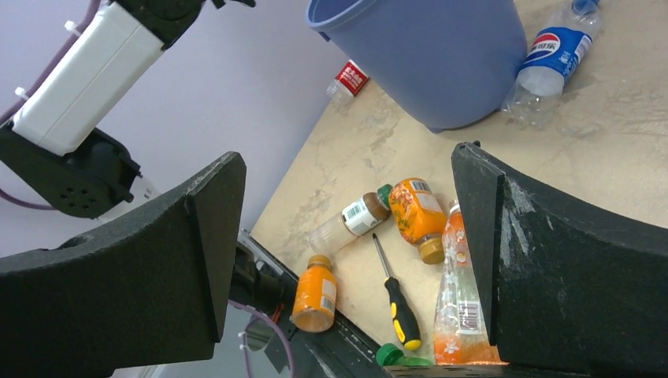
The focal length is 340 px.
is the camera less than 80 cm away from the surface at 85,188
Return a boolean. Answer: true
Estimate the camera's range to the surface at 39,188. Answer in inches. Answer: In this image, the depth of the surface at 39,188 is roughly 14.5 in.
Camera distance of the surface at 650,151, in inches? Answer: The surface at 650,151 appears at a camera distance of 15.0 in.
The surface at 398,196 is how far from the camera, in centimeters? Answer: Seen from the camera, the surface at 398,196 lies at a depth of 50.8 cm.
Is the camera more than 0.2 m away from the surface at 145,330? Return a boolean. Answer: false
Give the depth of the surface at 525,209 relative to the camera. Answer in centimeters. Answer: The camera is separated from the surface at 525,209 by 8.1 cm.
